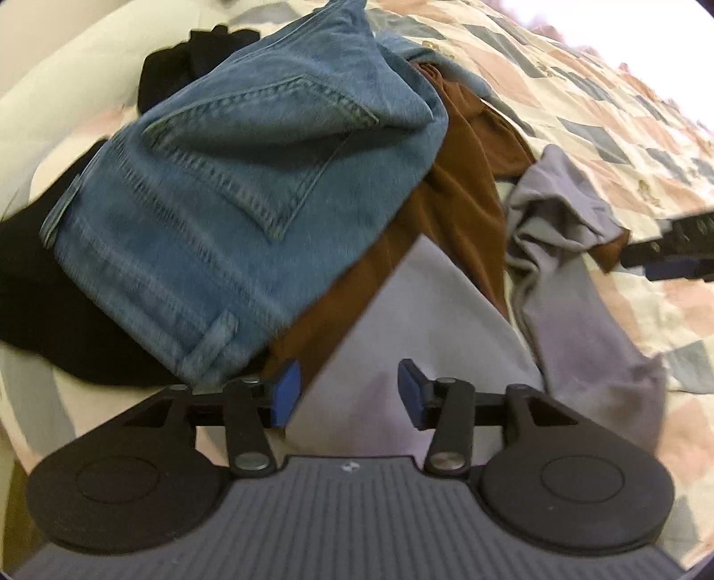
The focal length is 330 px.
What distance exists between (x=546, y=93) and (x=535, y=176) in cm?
39.3

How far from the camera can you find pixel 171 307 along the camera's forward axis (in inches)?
7.70

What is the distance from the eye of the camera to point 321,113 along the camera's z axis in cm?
18.8

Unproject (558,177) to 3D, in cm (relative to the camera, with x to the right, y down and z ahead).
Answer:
(24.5, -12.9, 32.4)

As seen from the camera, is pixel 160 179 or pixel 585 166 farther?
pixel 585 166

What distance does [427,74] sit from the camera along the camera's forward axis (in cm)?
27.7

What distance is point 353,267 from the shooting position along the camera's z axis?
239 mm

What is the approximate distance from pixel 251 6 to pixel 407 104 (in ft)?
2.087

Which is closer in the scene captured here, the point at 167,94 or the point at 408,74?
the point at 408,74

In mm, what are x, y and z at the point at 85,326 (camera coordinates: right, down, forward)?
(-193, 29, 187)

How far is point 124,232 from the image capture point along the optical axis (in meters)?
0.181

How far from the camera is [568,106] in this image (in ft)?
1.664

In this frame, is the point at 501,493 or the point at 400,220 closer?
the point at 501,493

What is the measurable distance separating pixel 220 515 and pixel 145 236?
0.194 m

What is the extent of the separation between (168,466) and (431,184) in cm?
26.3

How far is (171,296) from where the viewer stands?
0.641ft

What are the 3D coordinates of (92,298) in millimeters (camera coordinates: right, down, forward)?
(-178, 8, 181)

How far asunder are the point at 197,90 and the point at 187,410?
0.623 ft

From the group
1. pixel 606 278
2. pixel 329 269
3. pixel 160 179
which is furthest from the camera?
pixel 606 278

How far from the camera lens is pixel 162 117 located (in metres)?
0.168

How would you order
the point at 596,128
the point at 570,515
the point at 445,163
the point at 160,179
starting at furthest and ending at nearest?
the point at 596,128 → the point at 445,163 → the point at 160,179 → the point at 570,515

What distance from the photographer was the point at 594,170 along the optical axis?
41.6cm

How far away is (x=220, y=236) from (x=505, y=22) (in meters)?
1.000
